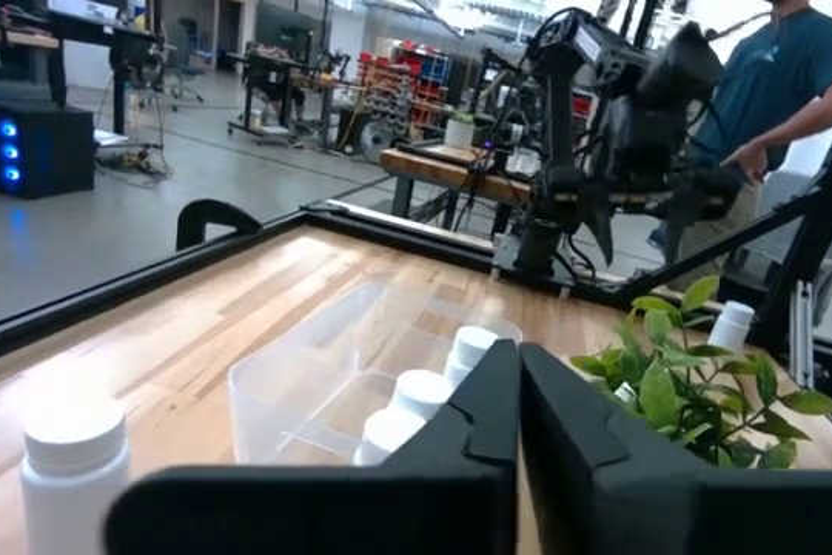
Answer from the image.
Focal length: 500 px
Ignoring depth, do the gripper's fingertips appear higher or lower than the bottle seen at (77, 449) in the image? Higher
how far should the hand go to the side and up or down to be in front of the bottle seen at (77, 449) Left: 7.2 inches; down: 3.4 inches
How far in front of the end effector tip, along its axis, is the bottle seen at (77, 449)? 3.1 inches
